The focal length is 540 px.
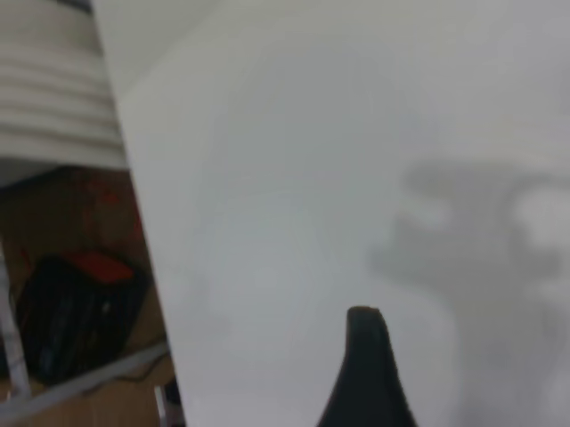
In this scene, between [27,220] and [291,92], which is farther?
[27,220]

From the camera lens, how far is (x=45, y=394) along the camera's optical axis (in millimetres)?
1115

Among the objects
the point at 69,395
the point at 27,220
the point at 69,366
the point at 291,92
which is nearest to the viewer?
the point at 291,92

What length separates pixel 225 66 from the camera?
1.962 ft

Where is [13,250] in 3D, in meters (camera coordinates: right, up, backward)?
(-0.880, -0.097, -1.750)

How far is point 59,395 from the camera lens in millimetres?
1137

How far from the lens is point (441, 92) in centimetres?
51.7

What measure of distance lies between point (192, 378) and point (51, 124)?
34.7 cm

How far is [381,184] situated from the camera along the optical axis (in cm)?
54.0

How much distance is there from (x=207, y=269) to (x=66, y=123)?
0.258 m

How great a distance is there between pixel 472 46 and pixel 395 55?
7.0cm

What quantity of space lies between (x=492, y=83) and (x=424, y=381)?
288 millimetres

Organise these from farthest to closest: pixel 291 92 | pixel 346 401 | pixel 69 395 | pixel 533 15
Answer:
pixel 69 395
pixel 291 92
pixel 533 15
pixel 346 401

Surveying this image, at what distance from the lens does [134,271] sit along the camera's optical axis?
1539 mm

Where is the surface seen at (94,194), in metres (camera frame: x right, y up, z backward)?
(-0.582, 0.076, -1.629)

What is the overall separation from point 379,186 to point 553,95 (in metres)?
0.171

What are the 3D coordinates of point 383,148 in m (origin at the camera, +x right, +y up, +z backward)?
(0.091, 0.071, -0.538)

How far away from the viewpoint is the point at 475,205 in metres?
0.509

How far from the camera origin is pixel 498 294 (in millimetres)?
504

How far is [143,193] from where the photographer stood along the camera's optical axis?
0.642m

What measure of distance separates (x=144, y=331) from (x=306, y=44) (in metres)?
1.169

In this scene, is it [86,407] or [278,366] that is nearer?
[278,366]
